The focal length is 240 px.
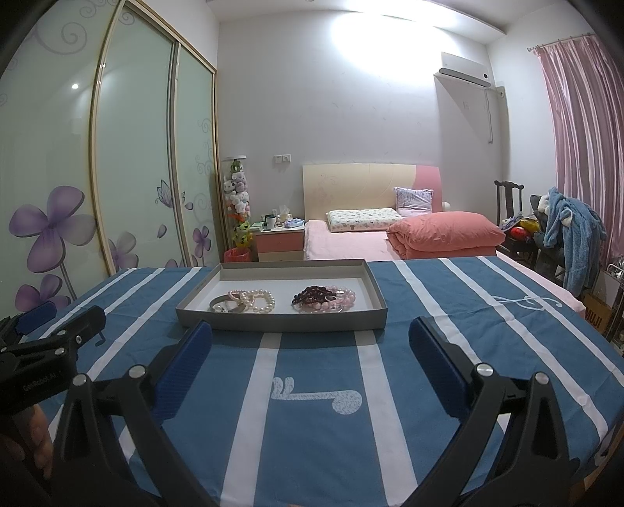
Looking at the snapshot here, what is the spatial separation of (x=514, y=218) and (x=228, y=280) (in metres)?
2.656

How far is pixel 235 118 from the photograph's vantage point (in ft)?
6.992

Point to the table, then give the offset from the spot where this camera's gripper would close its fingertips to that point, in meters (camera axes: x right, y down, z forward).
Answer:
(449,312), offset (0.227, 0.060, 0.213)

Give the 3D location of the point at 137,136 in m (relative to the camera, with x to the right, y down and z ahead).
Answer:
(-1.034, -0.703, 1.018)

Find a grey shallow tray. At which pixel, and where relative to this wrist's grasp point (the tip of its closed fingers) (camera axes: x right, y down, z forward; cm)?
(281, 321), offset (-4.3, 5.7, 19.5)

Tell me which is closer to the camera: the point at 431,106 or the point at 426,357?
the point at 426,357

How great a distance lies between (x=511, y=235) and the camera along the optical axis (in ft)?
5.644

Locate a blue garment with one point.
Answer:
(569, 230)

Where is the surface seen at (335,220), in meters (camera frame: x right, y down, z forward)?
(0.206, -0.287, 2.043)

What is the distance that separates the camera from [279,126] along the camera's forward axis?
7.137ft

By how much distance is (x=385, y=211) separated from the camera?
218.1cm

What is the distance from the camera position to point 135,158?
1.040m

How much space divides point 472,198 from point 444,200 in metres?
0.449

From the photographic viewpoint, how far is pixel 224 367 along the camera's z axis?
26.4 cm

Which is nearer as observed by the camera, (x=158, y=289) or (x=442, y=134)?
(x=158, y=289)

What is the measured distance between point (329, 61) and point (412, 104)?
3.317 feet

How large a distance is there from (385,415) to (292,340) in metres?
0.166

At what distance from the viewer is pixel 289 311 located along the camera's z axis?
389mm

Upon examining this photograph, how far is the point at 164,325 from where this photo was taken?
0.344m

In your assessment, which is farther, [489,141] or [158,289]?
[489,141]

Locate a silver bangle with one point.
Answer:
(222, 303)
